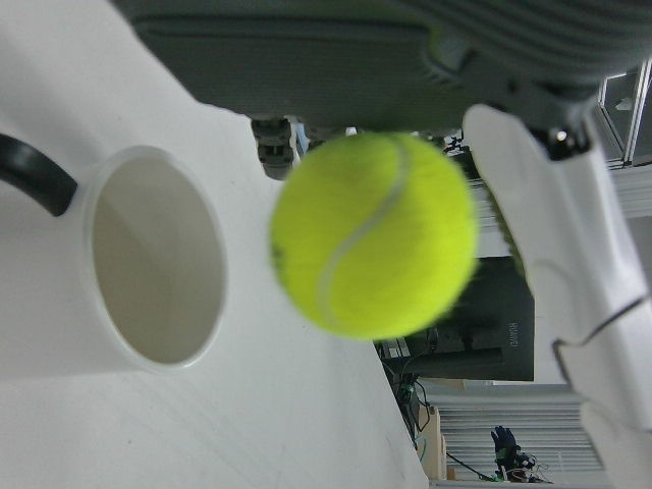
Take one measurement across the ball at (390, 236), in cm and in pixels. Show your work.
Real span ≈ 5.2 cm
Opposite edges: (270, 236), (477, 236)
Span in the image = 477 − 270 = 207 px
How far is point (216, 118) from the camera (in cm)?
43.5
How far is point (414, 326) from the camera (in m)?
0.117
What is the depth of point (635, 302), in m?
0.090
